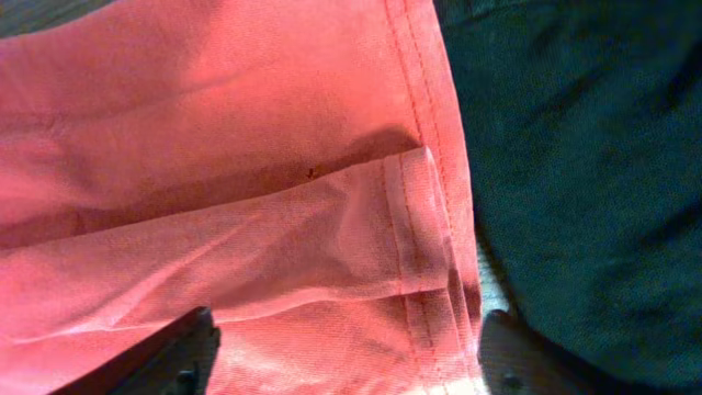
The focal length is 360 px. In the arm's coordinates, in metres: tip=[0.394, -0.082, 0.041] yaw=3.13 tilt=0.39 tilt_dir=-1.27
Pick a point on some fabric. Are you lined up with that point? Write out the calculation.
Fabric: at (235, 180)
Spot straight below the gripper: (357, 292)
Offset right in the picture ~ -0.051 m
Offset up in the picture ~ 0.037 m
Picture right, in the arm's axes = (cos(yaw), sin(yaw)) = (cos(3.13), sin(3.13)) = (-1.000, 0.012)
Picture up, in the arm's axes = (-sin(yaw), cos(yaw)) = (-0.012, -1.000)
Move = offset right * picture right + offset up * picture up = -0.051 * (-1.000, 0.012) + 0.037 * (-0.012, -1.000) = (0.051, -0.038) m
New position = tip + move = (0.394, -0.082) + (0.051, -0.038) = (0.445, -0.120) m
Length of the move = sqrt(0.051**2 + (-0.038)**2) = 0.064 m
Lined up (within 0.02 m)? 0.064 >= 0.02, so no
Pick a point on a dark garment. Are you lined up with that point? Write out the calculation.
Dark garment: at (578, 70)
Spot straight below the gripper: (357, 292)
Offset right in the picture ~ 0.074 m
Offset up in the picture ~ 0.076 m
Picture right, in the arm's axes = (cos(yaw), sin(yaw)) = (cos(3.13), sin(3.13)) = (-1.000, 0.012)
Picture up, in the arm's axes = (-sin(yaw), cos(yaw)) = (-0.012, -1.000)
Move = offset right * picture right + offset up * picture up = 0.074 * (-1.000, 0.012) + 0.076 * (-0.012, -1.000) = (-0.075, -0.075) m
New position = tip + move = (0.394, -0.082) + (-0.075, -0.075) = (0.319, -0.157) m
Length of the move = sqrt((-0.075)**2 + (-0.075)**2) = 0.106 m
Lined up (within 0.02 m)? 0.106 >= 0.02, so no
